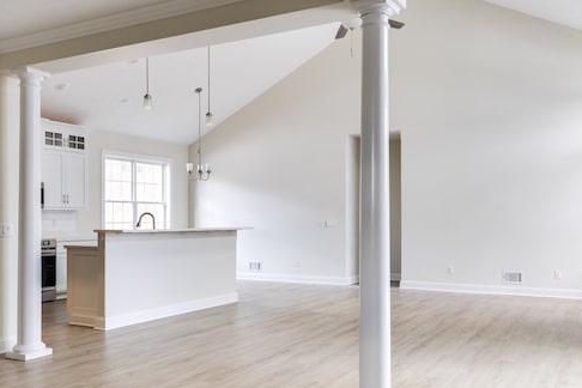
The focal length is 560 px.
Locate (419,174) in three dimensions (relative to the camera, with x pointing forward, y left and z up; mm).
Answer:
(8975, -2060, 314)

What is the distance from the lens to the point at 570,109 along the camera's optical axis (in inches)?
313

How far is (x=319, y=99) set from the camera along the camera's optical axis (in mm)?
10063

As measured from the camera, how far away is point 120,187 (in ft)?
33.0

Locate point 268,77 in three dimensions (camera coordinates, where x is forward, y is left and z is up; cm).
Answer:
(1015, 39, 208)

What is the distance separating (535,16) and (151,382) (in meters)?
7.22

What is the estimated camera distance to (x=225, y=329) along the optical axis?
5.79 metres

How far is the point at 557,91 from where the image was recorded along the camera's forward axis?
8043mm

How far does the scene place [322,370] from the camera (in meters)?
4.26

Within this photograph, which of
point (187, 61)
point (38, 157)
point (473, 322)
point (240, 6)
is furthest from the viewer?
point (187, 61)

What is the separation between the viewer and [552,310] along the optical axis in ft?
22.3

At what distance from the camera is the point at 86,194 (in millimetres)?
8986

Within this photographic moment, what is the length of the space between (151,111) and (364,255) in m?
7.10

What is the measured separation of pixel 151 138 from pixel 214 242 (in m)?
3.89

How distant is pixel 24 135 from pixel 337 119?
5946 millimetres

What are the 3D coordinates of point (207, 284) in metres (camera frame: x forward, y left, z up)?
(7.26, 1.08, -1.17)

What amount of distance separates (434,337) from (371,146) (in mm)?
2848

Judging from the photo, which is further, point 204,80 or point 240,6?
point 204,80

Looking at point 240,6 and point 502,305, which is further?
point 502,305

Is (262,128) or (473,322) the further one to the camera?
(262,128)

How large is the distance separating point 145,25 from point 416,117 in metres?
5.78

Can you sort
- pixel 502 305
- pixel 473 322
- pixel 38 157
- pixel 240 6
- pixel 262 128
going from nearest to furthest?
pixel 240 6 → pixel 38 157 → pixel 473 322 → pixel 502 305 → pixel 262 128

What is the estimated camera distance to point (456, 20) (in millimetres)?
8790
